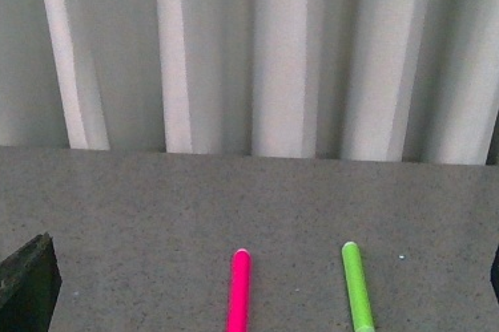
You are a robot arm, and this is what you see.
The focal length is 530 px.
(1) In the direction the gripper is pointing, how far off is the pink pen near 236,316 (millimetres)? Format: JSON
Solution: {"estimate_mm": 212}
